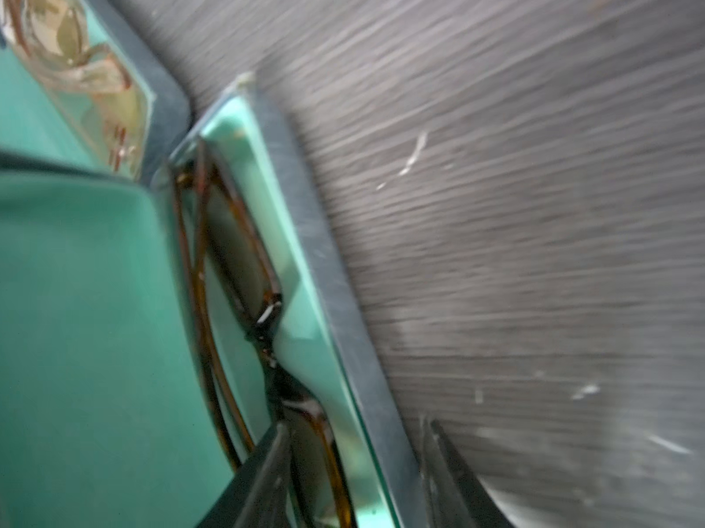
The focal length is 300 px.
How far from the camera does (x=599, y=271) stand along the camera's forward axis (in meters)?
0.07

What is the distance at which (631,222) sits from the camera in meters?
0.06

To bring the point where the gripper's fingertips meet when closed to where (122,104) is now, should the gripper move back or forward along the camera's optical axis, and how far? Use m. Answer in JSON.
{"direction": "forward", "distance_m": 0.037}

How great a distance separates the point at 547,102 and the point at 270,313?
99mm

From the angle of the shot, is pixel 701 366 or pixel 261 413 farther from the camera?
pixel 261 413

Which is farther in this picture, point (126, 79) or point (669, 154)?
point (126, 79)

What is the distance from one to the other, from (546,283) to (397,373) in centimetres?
5.2

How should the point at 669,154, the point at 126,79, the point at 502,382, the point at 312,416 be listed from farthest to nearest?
the point at 126,79
the point at 312,416
the point at 502,382
the point at 669,154

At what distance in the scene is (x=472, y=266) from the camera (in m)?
0.08

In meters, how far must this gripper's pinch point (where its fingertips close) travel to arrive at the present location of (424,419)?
0.02

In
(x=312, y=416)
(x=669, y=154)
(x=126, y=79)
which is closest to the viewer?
(x=669, y=154)

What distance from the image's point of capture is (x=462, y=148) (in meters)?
0.08

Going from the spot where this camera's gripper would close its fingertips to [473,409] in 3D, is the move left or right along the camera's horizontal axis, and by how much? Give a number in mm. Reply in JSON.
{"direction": "right", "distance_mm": 31}

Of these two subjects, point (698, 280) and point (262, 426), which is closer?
point (698, 280)

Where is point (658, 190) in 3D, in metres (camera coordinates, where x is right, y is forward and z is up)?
(0.063, 0.058, 0.014)

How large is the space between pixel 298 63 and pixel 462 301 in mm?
88

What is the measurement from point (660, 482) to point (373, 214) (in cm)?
9.4

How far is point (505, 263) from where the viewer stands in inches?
2.99

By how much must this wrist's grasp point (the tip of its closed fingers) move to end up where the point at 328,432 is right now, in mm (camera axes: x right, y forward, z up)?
(-13, 5, -2)

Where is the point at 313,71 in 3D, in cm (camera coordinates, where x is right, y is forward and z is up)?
(-1.2, 9.5, 5.7)

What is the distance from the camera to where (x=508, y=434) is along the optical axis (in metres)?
0.08

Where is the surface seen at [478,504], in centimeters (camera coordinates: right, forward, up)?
(2.6, 6.0, -4.7)

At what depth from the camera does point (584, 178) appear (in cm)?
6.4

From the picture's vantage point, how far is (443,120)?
7.8 centimetres

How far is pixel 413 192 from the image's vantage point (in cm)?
8.6

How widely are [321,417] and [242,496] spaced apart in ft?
0.13

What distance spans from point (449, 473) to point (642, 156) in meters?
0.08
